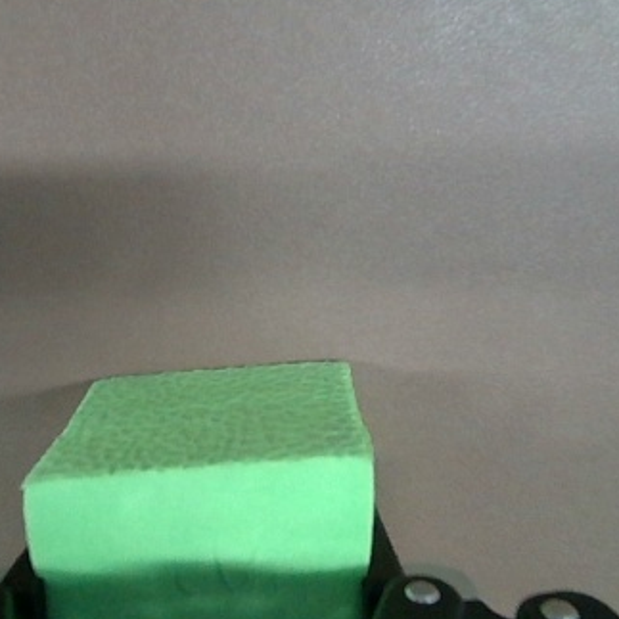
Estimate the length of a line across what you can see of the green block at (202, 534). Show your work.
Real size ≈ 5.3 cm
Endpoints: (27, 534), (370, 534)
Size in pixels = 370 - 27 = 343 px
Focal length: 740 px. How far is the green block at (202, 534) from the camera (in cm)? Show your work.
Depth = focal length × real size / size in pixels = 740 × 5.3 / 343 = 11.4 cm
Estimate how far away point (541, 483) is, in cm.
18.1
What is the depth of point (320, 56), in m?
0.157
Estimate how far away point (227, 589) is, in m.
0.116
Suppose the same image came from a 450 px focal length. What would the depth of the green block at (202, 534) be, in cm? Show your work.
Depth = focal length × real size / size in pixels = 450 × 5.3 / 343 = 7.0 cm
